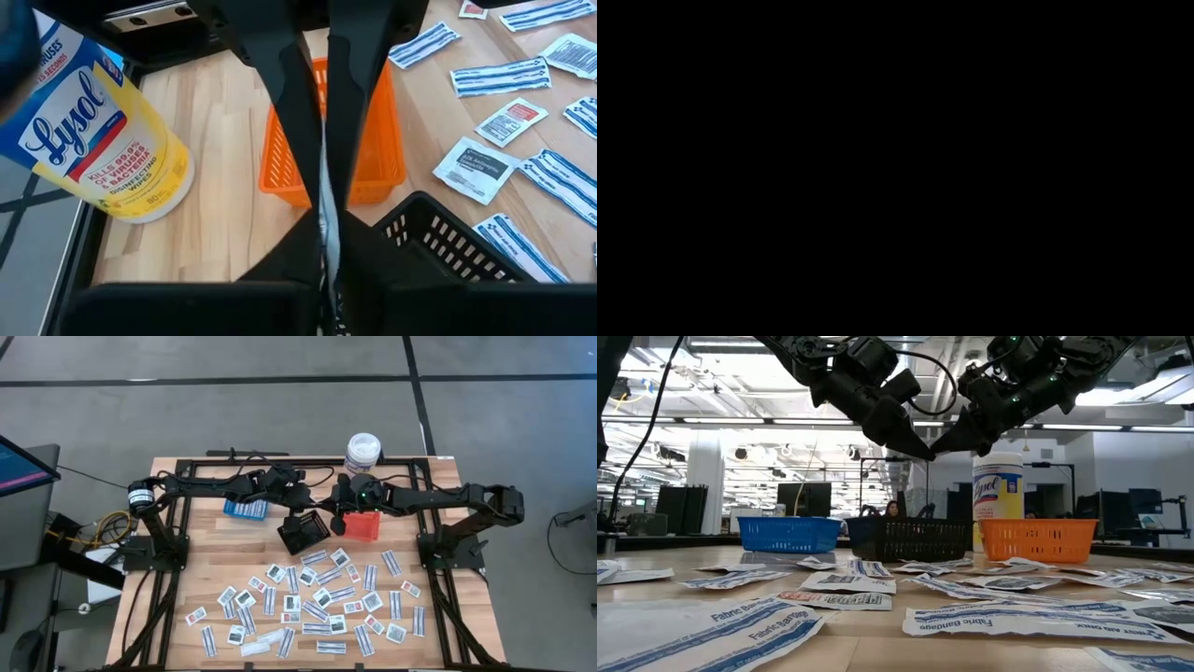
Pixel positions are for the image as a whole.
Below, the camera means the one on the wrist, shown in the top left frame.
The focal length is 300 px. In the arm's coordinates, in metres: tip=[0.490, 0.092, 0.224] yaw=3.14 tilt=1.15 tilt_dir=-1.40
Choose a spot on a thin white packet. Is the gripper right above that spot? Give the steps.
Thin white packet: at (325, 220)
Spot straight below the gripper: (328, 223)
Offset right in the image ≈ 0.004 m
Offset up in the image ≈ -0.010 m
Image right, in the arm's axes = (cos(yaw), sin(yaw)) = (cos(3.14), sin(3.14)) = (-1.000, 0.002)
Image up, in the arm's axes = (-sin(yaw), cos(yaw)) = (-0.002, -1.000)
Move = offset right * image right + offset up * image up = 0.004 * (-1.000, 0.002) + (-0.010) * (-0.002, -1.000) = (-0.004, 0.010) m
New position = tip + move = (0.490, 0.092) + (-0.004, 0.010) = (0.486, 0.102) m
Length of the move = sqrt((-0.004)^2 + 0.010^2) = 0.011 m
Lined up (within 0.02 m)? 0.011 < 0.02, so yes
